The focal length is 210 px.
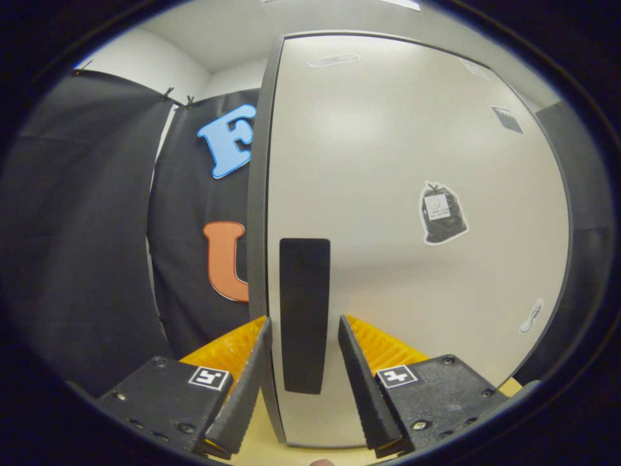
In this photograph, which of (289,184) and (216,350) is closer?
(216,350)

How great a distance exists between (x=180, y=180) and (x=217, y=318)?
0.63 meters

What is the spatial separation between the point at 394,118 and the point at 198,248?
0.74 meters

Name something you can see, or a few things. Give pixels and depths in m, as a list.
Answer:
- door [402,213]: 0.167 m

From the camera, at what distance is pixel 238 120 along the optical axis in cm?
67.5

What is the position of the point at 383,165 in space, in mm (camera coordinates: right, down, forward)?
(68, -70, 172)

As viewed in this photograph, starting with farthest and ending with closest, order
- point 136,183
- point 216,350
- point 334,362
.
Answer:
point 136,183
point 334,362
point 216,350

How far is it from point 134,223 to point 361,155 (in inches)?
31.55

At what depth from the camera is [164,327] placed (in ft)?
2.22

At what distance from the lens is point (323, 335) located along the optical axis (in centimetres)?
16.3

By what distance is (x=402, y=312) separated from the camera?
0.540 feet

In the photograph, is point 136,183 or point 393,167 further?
point 136,183

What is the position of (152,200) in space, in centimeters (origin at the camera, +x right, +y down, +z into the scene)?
(-63.9, -15.7, 65.8)

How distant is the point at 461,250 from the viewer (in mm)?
159

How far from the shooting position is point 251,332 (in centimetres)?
12.0

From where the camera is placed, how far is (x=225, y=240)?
0.68 metres

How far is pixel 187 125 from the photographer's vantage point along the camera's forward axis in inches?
26.30

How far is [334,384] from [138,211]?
2.739 feet
